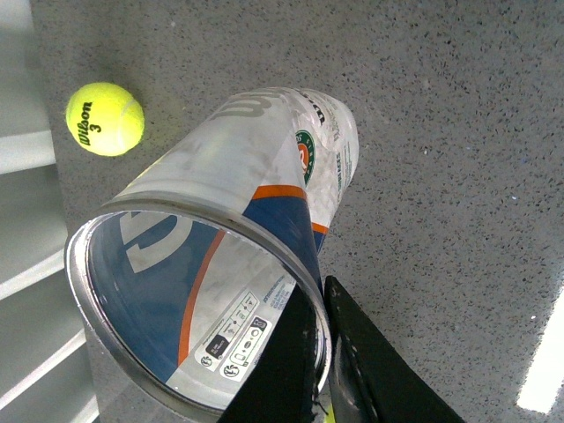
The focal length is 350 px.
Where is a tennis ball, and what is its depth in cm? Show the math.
Pixel: (104, 115)
Edge pixels: (80, 144), (130, 94)
Size in the image = sqrt((130 - 80)^2 + (144 - 94)^2) = 71 px
Physical size ≈ 6.7 cm
Depth = focal length * physical size / size in the image = 350 * 6.7 / 71 = 33.0 cm
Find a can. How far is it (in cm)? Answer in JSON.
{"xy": [150, 247], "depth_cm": 11.7}
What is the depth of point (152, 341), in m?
0.116
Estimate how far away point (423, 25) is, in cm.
26.0
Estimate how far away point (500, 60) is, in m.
0.252
